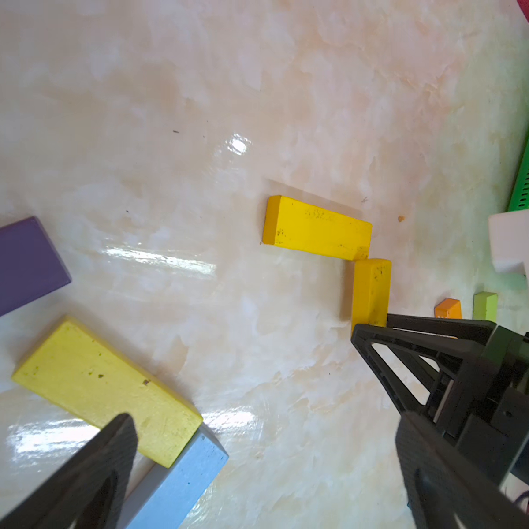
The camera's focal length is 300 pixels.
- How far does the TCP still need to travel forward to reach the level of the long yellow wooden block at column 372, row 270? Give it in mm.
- Estimated 130 mm.
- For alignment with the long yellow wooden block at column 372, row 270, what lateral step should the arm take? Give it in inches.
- 3.0 in to the right, more or less.
